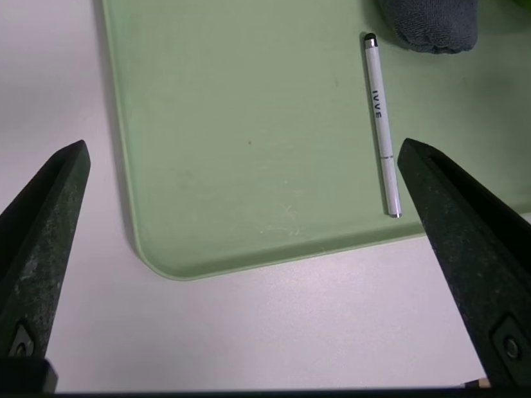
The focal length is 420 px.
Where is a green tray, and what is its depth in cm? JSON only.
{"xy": [240, 11], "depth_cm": 29.0}
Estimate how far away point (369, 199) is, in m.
0.318
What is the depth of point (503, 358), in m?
0.079
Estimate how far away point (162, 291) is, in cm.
29.5
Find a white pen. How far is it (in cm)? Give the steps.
Location: (371, 47)
Edges: (368, 33), (395, 217)
Size in pixels = sqrt((395 - 368)^2 + (217 - 33)^2) = 186 px
Physical size ≈ 13.9 cm
Depth = focal length * physical size / size in pixels = 420 * 13.9 / 186 = 31.4 cm
